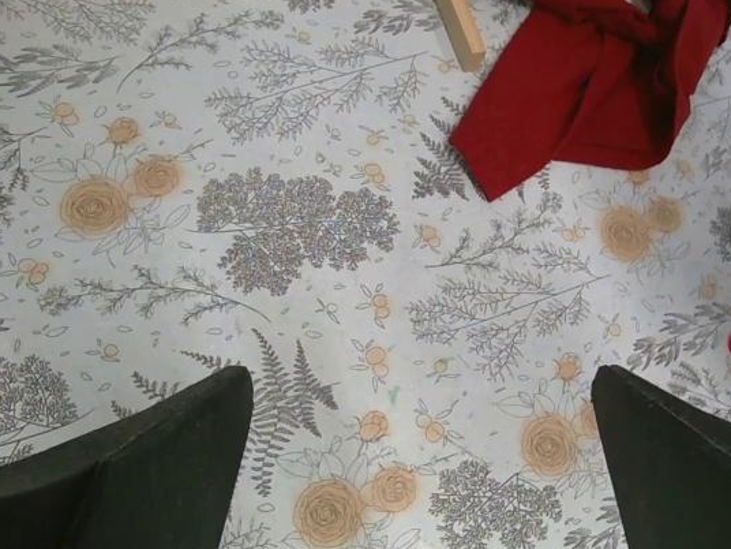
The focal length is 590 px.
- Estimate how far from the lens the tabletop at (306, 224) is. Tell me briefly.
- About 40.0 cm from the camera.
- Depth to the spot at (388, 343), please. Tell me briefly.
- Somewhere near 38.0 cm.
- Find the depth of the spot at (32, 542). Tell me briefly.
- About 7.0 cm from the camera.
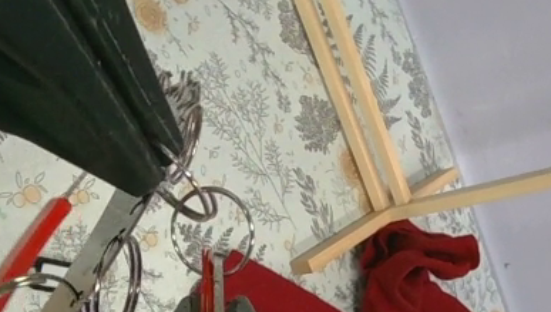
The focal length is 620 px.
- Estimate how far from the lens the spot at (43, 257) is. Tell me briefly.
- About 37.1 cm from the camera.
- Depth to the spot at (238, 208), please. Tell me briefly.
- Somewhere near 51.2 cm.
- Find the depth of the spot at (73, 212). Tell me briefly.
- About 41.0 cm from the camera.
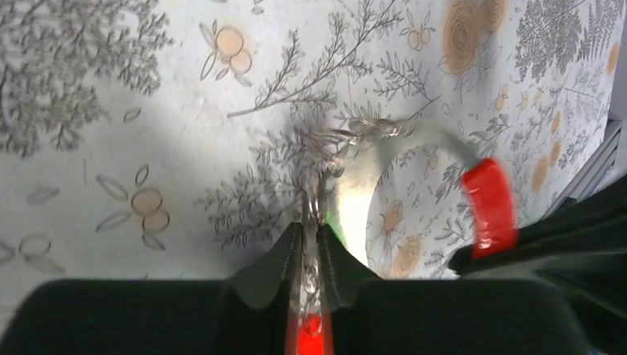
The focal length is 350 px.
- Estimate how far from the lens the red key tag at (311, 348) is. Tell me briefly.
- About 17.8 cm from the camera.
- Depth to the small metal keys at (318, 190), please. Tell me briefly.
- Somewhere near 16.3 cm.
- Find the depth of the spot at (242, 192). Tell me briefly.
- About 13.8 cm from the camera.
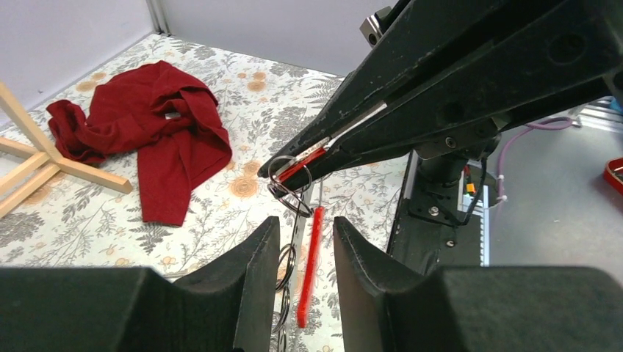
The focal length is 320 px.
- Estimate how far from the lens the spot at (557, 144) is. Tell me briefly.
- About 59.6 cm from the camera.
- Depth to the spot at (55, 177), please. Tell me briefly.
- Somewhere near 49.7 cm.
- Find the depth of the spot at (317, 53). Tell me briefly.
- About 77.4 cm from the camera.
